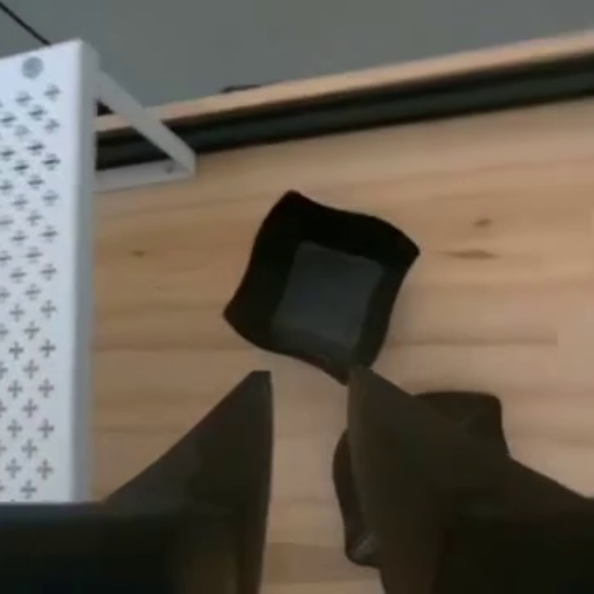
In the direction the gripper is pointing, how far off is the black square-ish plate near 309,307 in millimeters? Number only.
209

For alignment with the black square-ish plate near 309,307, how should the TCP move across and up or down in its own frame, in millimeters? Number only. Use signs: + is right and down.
(18, 63)

